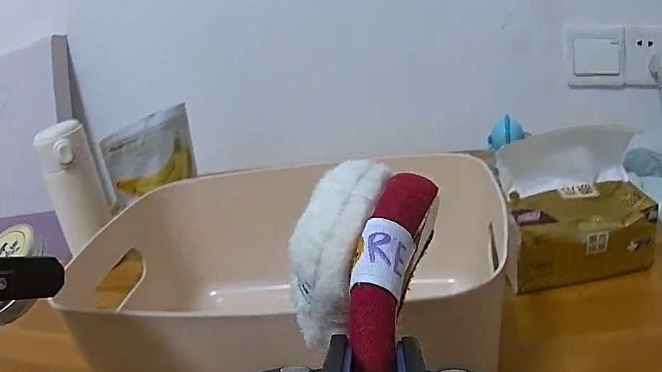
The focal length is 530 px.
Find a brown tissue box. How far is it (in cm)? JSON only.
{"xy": [581, 233], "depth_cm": 41.0}
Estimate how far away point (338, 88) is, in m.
0.751
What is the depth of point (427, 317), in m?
0.254
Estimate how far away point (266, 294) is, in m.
0.485
